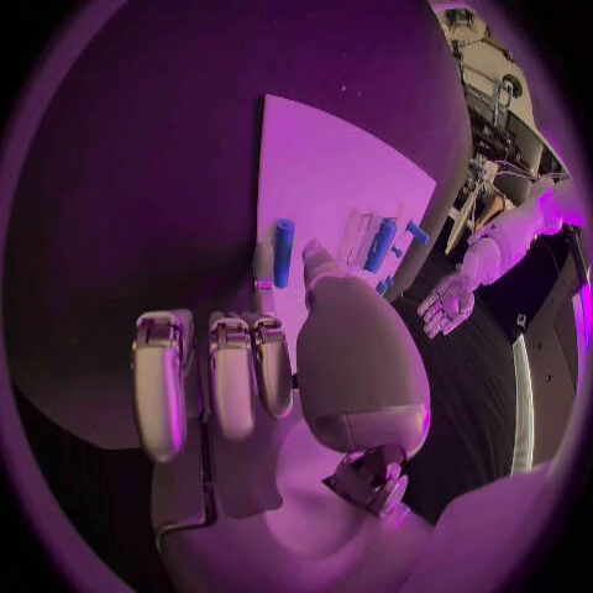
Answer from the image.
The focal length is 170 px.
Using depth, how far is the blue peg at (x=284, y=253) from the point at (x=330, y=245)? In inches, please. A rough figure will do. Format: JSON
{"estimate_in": 3}
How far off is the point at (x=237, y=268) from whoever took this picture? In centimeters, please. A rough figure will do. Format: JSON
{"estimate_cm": 14}
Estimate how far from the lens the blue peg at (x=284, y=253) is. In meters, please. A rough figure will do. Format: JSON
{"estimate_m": 0.13}
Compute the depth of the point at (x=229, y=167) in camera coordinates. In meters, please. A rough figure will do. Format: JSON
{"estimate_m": 0.09}
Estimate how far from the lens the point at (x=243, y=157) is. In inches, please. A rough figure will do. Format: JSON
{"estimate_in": 4}
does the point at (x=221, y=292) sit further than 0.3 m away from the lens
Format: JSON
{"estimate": false}
